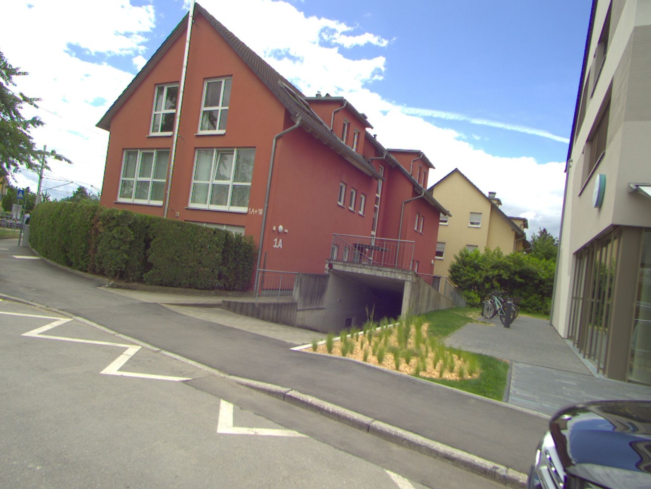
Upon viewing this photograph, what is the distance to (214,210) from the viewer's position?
14.6 meters

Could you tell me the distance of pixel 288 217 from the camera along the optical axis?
14.4 m

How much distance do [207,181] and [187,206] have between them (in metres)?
1.20

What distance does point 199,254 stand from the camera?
461 inches

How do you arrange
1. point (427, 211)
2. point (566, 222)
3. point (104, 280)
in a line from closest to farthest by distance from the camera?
point (104, 280) < point (566, 222) < point (427, 211)

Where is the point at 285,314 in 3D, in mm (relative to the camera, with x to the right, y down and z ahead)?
(-1213, 2040, 12186)

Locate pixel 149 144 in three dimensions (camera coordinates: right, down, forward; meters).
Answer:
(-7.23, -3.94, 16.66)

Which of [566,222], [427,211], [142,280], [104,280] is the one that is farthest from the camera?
[427,211]

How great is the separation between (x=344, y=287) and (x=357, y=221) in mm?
4805

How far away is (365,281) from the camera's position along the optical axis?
626 inches

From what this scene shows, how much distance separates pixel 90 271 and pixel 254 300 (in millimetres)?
4550

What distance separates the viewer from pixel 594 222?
933cm

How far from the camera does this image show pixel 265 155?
13.9 m

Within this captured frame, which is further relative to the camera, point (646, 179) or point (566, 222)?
point (566, 222)

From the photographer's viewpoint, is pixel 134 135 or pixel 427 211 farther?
pixel 427 211

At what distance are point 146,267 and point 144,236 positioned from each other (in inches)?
41.3

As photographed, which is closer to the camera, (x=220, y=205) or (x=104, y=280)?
(x=104, y=280)

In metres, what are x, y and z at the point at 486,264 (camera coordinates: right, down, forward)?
(10.80, 1.27, 26.75)

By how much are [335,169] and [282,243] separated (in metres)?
4.69

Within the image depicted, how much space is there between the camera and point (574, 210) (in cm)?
1430

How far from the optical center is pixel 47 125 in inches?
1043

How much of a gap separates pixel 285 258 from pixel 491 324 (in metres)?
7.80

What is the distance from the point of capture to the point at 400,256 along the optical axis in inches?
880
